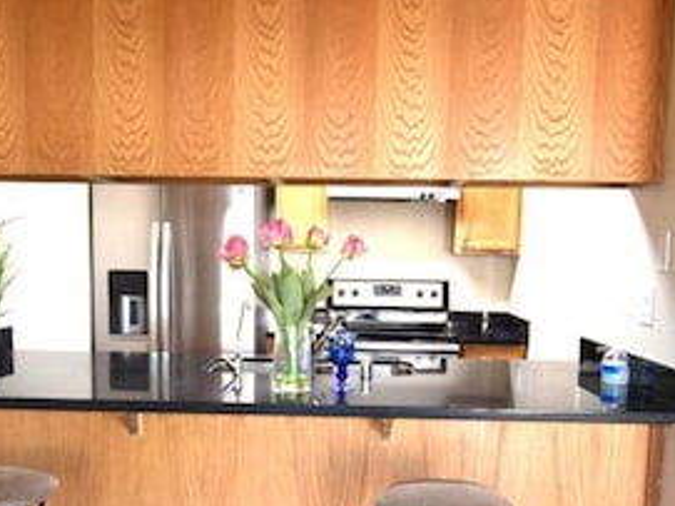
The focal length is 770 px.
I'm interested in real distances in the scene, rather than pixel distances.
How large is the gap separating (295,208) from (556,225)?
1.38 metres

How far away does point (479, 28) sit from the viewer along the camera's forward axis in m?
2.44

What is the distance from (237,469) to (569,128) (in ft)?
4.78

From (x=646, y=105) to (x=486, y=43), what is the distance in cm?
51

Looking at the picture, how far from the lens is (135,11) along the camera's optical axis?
246cm

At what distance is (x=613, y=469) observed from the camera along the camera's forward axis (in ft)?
7.66

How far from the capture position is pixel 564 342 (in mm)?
3733

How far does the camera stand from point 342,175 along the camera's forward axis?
248cm

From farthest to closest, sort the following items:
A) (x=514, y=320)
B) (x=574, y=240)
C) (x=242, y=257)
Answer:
1. (x=514, y=320)
2. (x=574, y=240)
3. (x=242, y=257)

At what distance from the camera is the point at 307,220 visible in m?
4.33

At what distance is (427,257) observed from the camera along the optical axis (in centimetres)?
478

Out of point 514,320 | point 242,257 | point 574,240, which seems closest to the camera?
point 242,257

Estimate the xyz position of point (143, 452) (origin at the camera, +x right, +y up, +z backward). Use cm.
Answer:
(-62, -63, -237)

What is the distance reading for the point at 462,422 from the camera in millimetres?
2345

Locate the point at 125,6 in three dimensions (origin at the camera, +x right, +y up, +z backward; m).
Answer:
(-0.65, 0.74, -2.46)

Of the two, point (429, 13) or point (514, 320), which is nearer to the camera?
point (429, 13)

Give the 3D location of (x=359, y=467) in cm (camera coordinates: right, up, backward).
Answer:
(7, -67, -236)

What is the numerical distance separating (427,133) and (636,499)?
50.8 inches

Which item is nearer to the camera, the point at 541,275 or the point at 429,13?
the point at 429,13

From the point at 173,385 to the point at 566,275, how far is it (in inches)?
79.8

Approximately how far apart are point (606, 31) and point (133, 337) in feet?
7.67

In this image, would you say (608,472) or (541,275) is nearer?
(608,472)

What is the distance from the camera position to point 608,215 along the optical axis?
2.92m
